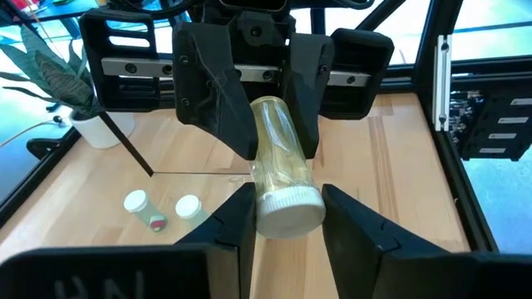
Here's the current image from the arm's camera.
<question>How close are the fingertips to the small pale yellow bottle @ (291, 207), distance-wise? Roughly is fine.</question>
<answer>roughly 2 cm</answer>
